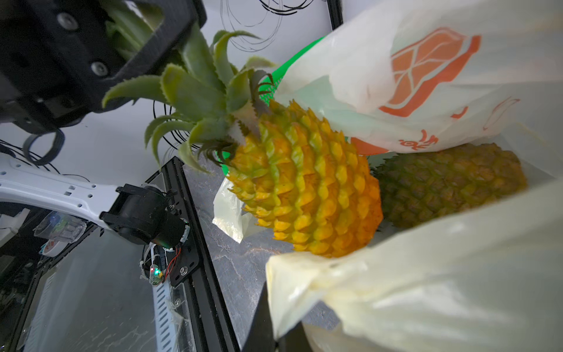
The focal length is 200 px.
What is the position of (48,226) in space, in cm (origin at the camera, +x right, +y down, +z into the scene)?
(-75.8, 16.0, 65.3)

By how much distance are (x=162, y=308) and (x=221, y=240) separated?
0.153m

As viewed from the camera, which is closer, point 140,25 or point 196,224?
point 140,25

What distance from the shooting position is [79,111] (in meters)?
0.123

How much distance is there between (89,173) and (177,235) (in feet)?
1.288

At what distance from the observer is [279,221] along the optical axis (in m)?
0.120

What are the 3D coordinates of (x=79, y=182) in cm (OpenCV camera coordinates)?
(-33.0, 1.2, 32.9)

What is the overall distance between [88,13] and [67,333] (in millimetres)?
646

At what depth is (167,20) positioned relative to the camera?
3.91 inches

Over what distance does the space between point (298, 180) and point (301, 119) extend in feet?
0.117

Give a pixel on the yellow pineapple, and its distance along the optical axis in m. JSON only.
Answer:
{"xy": [304, 188], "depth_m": 0.111}

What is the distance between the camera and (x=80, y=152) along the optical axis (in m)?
0.538

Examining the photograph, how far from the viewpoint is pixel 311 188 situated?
0.365 ft

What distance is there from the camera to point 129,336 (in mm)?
367

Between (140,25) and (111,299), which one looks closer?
(140,25)

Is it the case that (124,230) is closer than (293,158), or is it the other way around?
(293,158)

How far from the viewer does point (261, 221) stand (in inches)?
5.18

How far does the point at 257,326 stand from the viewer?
0.211ft
